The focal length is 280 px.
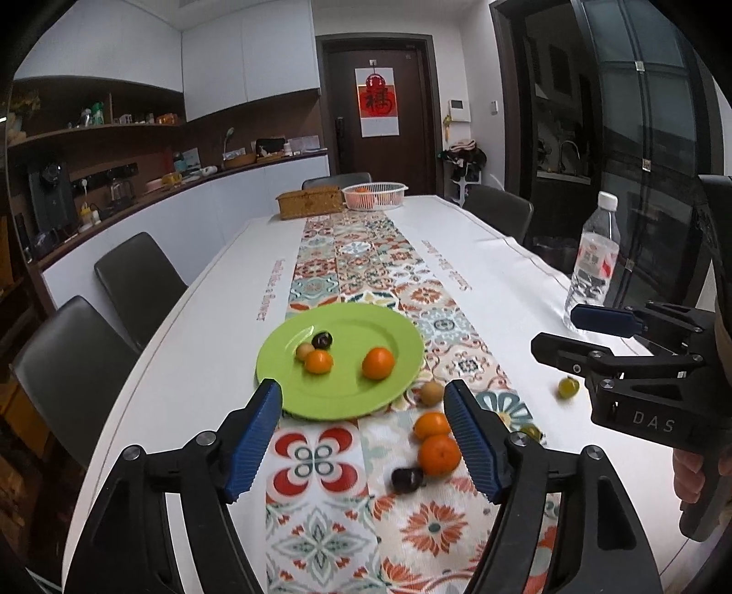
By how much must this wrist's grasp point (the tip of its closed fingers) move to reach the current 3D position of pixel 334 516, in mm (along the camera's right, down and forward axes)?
(-25, 148, 70)

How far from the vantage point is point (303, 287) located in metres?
0.559

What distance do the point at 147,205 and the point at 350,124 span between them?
5.815ft

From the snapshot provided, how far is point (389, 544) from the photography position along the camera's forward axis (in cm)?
17.4

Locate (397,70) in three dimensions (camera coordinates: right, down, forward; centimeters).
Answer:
(30.5, -210.0, 177.4)

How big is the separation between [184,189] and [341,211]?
1066 mm

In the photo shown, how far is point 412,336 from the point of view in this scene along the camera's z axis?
372 mm

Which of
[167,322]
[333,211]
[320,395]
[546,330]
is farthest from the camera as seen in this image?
[333,211]

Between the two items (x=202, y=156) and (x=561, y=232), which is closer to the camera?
(x=202, y=156)

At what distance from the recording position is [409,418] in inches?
11.23

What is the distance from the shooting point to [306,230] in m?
0.898

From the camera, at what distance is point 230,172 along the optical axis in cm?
169.6

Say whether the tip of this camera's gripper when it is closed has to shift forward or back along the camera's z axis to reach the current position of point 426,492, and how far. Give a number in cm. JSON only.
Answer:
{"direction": "forward", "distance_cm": 8.2}

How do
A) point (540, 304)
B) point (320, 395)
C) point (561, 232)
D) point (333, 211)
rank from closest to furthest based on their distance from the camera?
point (320, 395) < point (540, 304) < point (333, 211) < point (561, 232)

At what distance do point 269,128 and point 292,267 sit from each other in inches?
72.25

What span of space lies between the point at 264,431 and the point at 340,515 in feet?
0.565

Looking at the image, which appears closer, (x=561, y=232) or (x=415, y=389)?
(x=415, y=389)

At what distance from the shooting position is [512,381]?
0.307 m

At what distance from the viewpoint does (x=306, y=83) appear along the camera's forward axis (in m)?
1.430

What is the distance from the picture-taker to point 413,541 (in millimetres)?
174

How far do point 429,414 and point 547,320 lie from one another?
292 mm

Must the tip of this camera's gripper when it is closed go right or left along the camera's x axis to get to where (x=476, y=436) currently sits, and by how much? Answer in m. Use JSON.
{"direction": "right", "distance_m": 0.038}

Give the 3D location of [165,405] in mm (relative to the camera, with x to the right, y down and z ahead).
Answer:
(-281, 136, 313)

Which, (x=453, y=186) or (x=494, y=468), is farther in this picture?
(x=453, y=186)

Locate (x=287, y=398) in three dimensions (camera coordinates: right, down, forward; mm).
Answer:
(-86, 100, 303)

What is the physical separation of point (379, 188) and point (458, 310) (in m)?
0.921

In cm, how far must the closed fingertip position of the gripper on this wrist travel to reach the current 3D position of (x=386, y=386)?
18.6
